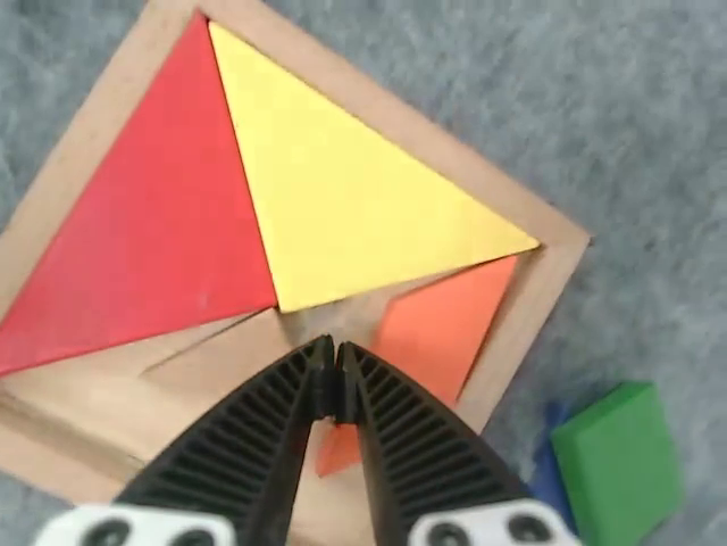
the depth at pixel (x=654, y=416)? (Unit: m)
Around 0.14 metres.
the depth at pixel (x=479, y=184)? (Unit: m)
Around 0.14 metres.
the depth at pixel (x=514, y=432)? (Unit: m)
Around 0.15 metres.
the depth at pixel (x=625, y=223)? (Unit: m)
Around 0.15 metres.
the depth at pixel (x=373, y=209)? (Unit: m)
Around 0.13 metres.
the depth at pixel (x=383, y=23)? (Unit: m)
Around 0.14 metres.
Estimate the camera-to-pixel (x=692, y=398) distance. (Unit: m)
Around 0.15 metres.
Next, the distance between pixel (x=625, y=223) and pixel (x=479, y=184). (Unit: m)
Around 0.05 metres.
